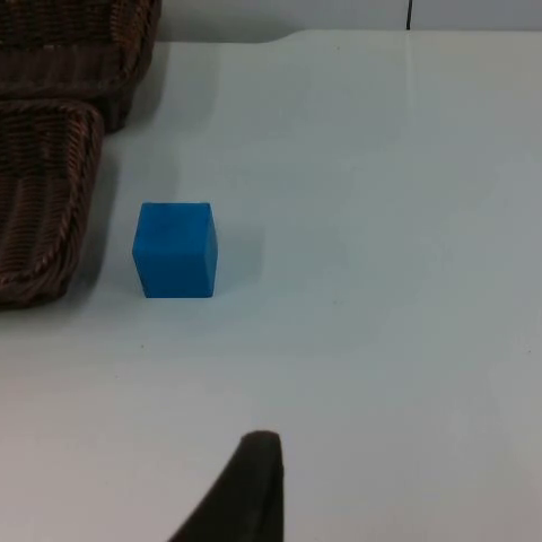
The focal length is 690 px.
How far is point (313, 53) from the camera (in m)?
0.706
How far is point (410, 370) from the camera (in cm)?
45.9
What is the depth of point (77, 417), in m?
0.439
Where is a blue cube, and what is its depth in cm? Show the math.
Pixel: (176, 251)
Edge pixels: (175, 202), (175, 297)
Size in the image = 297 − 202 = 95 px
Real size ≈ 6.8 cm
Depth = focal length × real size ÷ size in the image = 690 × 6.8 ÷ 95 = 49.4 cm
